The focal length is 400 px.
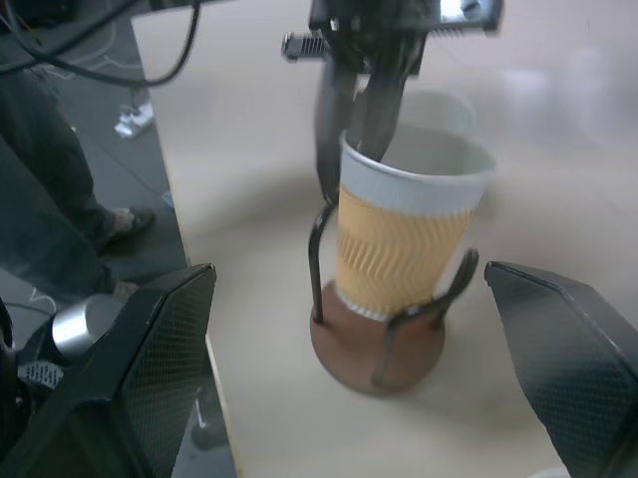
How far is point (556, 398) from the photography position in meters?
0.073

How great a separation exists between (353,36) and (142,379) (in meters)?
0.157

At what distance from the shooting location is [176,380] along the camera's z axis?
0.074 m

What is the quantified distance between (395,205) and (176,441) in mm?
122

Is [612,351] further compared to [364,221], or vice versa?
[364,221]

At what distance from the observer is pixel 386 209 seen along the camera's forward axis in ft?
0.556

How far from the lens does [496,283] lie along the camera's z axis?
0.322 ft

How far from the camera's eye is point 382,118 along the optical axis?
0.178m

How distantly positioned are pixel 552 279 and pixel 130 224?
139.5 centimetres

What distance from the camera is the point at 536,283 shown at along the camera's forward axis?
0.265 ft

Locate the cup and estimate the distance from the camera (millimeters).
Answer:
(409,229), 172 millimeters

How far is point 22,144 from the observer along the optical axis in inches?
34.09

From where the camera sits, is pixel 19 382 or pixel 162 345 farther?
pixel 19 382

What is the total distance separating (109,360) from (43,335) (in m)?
0.461

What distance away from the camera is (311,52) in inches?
7.54

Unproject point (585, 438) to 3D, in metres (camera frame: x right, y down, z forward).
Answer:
(0.046, 0.034, 0.066)

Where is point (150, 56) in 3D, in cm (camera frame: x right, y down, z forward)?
(-22.0, -24.6, 52.3)

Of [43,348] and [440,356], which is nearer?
[440,356]
